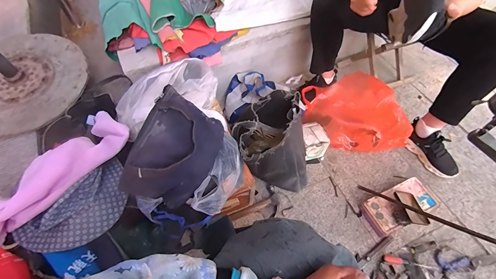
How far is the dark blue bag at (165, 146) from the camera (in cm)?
60.8
